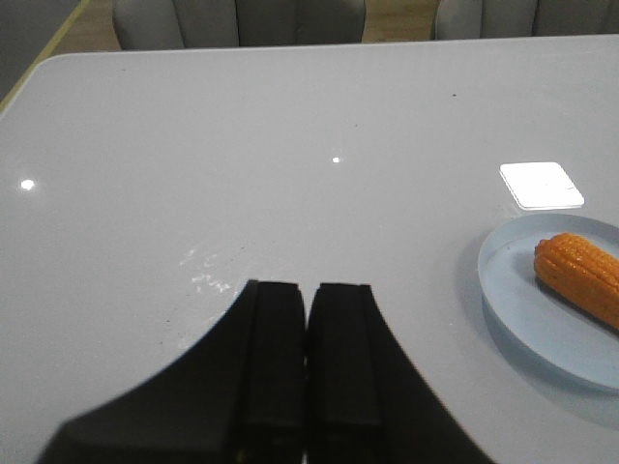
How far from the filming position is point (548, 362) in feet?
1.15

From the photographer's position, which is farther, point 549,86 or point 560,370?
point 549,86

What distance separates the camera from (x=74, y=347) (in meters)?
0.38

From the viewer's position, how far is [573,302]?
1.324 feet

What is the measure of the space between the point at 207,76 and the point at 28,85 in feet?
0.86

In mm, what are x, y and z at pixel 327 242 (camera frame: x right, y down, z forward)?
(17, 31, 468)

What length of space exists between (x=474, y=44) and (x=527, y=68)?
0.340 feet

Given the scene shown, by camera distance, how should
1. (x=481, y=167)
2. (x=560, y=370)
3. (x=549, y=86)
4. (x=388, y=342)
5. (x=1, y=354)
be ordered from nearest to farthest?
(x=388, y=342) < (x=560, y=370) < (x=1, y=354) < (x=481, y=167) < (x=549, y=86)

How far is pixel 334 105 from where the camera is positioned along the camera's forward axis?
0.66m

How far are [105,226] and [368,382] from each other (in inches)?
18.19

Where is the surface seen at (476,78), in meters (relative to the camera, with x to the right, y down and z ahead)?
(0.248, -0.197, 0.713)

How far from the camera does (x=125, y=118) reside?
2.107 ft

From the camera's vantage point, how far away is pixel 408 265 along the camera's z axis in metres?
0.44

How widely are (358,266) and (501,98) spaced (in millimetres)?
380

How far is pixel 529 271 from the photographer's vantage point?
0.44 meters

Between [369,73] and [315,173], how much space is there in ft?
0.85

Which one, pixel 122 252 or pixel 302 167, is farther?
pixel 302 167

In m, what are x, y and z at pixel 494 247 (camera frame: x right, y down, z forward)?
(0.176, 0.036, 0.454)

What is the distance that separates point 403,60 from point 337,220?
388 mm

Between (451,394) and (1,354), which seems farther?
(1,354)

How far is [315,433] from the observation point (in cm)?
7.3

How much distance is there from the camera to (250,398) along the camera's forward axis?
7.5 centimetres

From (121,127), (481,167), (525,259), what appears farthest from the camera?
(121,127)
